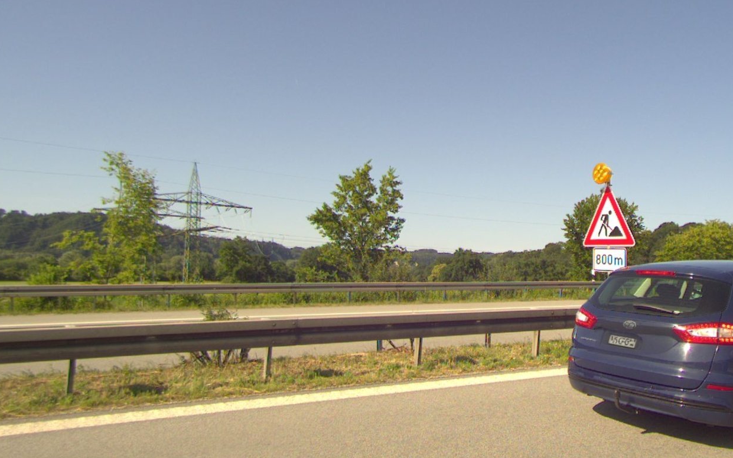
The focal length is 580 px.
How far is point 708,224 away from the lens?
140 feet

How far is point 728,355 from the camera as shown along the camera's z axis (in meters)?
4.12

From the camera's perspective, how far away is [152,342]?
6.12m

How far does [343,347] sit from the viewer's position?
9.05 meters

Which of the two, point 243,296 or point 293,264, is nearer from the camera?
point 243,296

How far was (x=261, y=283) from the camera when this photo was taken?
786 inches

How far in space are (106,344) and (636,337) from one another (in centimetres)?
496

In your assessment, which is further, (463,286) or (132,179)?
(463,286)

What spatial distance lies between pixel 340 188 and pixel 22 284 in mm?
14231

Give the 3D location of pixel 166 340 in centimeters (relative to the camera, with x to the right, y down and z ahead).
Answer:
(-202, 109, 617)

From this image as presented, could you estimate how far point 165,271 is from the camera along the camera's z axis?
69.9ft

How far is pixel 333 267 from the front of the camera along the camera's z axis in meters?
28.9

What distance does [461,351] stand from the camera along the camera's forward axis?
318 inches

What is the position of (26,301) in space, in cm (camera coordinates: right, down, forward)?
(-1078, 226, 1992)

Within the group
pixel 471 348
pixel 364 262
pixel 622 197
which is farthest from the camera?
pixel 622 197

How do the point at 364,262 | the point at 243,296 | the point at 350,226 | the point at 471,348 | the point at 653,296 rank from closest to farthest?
the point at 653,296, the point at 471,348, the point at 243,296, the point at 364,262, the point at 350,226

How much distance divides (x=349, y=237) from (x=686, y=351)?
24.7m

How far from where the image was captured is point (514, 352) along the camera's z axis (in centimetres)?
808

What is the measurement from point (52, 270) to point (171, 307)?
5.35 meters

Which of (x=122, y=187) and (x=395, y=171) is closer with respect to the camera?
(x=122, y=187)

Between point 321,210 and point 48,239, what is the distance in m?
11.1

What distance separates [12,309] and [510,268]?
2026 centimetres

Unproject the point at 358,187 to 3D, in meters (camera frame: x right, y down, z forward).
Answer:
(-0.33, -1.93, 28.90)
